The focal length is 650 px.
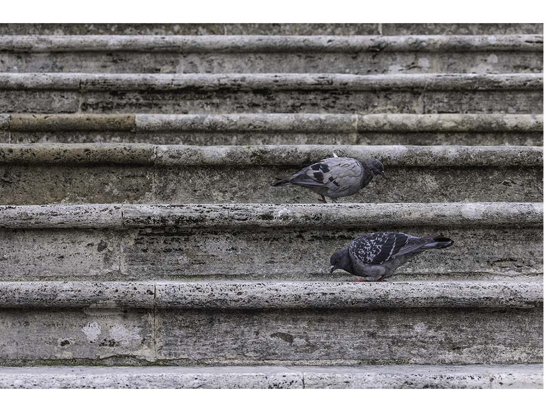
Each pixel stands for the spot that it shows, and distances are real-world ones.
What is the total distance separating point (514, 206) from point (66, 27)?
4.12 metres

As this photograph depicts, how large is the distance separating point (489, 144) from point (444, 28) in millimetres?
1615

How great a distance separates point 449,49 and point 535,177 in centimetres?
180

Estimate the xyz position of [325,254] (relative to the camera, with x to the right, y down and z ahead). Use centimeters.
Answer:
(28, 27, 359)

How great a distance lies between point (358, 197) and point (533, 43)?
250 cm

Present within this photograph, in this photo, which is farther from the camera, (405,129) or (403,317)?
(405,129)

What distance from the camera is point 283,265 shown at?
3561 millimetres

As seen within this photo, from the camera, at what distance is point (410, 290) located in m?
3.16

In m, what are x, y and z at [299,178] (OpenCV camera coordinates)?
(0.14, -0.16, 3.74)

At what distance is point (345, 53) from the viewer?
545 centimetres

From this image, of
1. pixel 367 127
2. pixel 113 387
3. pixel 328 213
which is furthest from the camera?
pixel 367 127

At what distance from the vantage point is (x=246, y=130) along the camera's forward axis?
4.59 m

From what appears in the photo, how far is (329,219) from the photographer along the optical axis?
3.53 meters

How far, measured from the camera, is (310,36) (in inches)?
215

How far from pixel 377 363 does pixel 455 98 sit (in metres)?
2.57

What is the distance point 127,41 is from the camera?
5.37 m

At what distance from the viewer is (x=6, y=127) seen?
14.8 feet

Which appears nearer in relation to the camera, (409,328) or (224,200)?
(409,328)

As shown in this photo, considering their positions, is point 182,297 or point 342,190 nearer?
point 182,297

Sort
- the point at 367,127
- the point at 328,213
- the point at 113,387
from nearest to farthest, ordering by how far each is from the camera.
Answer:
the point at 113,387 → the point at 328,213 → the point at 367,127

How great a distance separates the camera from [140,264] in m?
3.51

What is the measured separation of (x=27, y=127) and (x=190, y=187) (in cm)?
142

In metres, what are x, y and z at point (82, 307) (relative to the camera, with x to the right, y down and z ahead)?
(-0.95, 0.50, 3.17)
